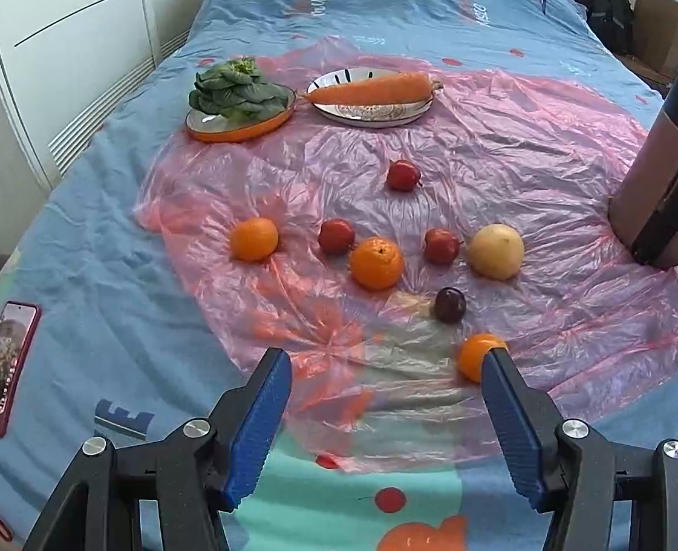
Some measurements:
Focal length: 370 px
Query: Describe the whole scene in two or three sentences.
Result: A thin pink plastic sheet is spread over a blue patterned cloth, with orange, red, dark and pale yellow round fruits scattered on it. Behind them, leafy greens and a large carrot rest on two plates, while a phone lies at the left and a dark cylindrical object stands at the right. Two black gripper fingers with blue inner pads reach in from the bottom.
Query: between the point at (657, 186) and the carrot at (372, 92) which is further from camera
Result: carrot at (372, 92)
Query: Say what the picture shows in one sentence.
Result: A gripper faces an assortment of fruit and vegetables laid out on a pink plastic sheet over a blue patterned cloth.
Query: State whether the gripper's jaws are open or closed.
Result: Open
Query: Which of the dark plum at (449, 303) and the pink plastic sheet at (502, 152) is at the front, depth-wise?
Result: dark plum
